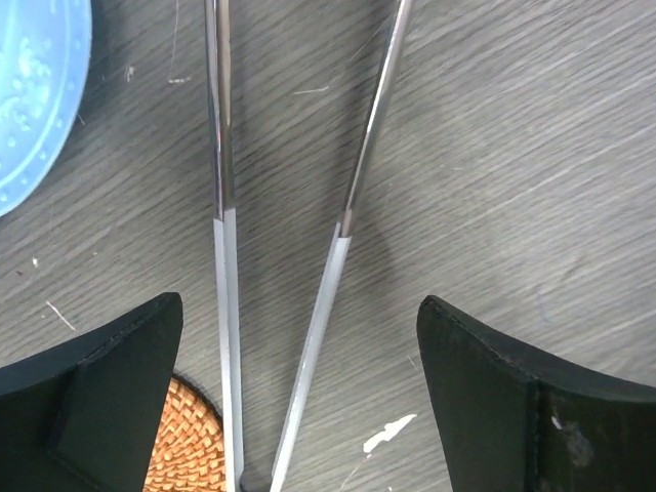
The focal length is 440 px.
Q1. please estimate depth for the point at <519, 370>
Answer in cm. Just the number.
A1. 8.5

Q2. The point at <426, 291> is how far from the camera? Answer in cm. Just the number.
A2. 17.7

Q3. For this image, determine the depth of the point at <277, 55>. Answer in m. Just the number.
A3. 0.154

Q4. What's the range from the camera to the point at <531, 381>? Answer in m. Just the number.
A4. 0.078

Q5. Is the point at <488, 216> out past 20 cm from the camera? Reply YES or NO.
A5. NO

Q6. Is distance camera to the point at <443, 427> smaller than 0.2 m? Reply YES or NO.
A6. YES

